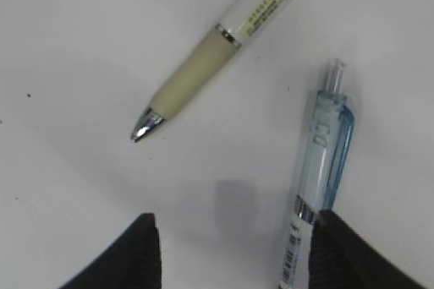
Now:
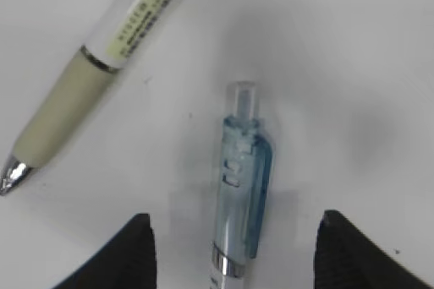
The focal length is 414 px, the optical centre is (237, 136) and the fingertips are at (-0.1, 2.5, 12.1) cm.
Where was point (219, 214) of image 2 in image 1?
[305, 170]
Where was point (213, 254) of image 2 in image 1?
[296, 205]
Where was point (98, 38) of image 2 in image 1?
[230, 18]
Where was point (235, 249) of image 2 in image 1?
[316, 200]
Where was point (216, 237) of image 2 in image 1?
[300, 189]
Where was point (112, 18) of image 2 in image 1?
[242, 3]
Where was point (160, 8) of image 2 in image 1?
out of view
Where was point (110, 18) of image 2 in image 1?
[241, 3]
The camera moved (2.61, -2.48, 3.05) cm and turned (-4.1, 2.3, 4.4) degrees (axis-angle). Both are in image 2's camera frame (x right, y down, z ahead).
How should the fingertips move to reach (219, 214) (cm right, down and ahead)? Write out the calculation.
Same point in image 1: (305, 170)
Lens distortion: small
Corrected for the turn = (305, 170) rotated by (4.1, -2.3, -4.4) degrees = (289, 136)
Disparity in y = 136 − 214 = -78 px
Pixels from centre = 136 − 136 = 0 px
Depth = (focal length × move down − pixels from centre × move ahead) / disparity = (414 × (-2.48) − 0 × 3.05) / (-78) = (-1026.72 − 0) / (-78) = -1026.72 / (-78) = 13.2 cm
Right of the camera = (x − centre x) × depth / focal length = (219 − 237) × 13.2 / 414 = -0.6 cm
Down from the camera = (y − centre y) × depth / focal length = (214 − 136) × 13.2 / 414 = 2.5 cm
From the fingertips = (right, down, depth) − fingertips = (-0.6, 2.5, 13.2) − (-0.1, 2.5, 12.1) = (-0.5, 0.0, 1.1) cm
Between the fingers? maybe
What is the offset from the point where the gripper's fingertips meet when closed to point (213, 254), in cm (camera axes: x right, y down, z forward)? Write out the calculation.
Same point in image 1: (296, 205)
Lens distortion: small
Corrected for the turn = (296, 205) rotated by (4.1, -2.3, -4.4) degrees = (283, 171)
Disparity in y = 171 − 254 = -83 px
Pixels from centre = 171 − 136 = 35 px
Depth = (focal length × move down − pixels from centre × move ahead) / disparity = (414 × (-2.48) − 35 × 3.05) / (-83) = (-1026.72 − 106.75) / (-83) = -1133.47 / (-83) = 13.7 cm
Right of the camera = (x − centre x) × depth / focal length = (213 − 237) × 13.7 / 414 = -0.8 cm
Down from the camera = (y − centre y) × depth / focal length = (254 − 136) × 13.7 / 414 = 3.9 cm
From the fingertips = (right, down, depth) − fingertips = (-0.8, 3.9, 13.7) − (-0.1, 2.5, 12.1) = (-0.7, 1.4, 1.6) cm
Between the fingers? no
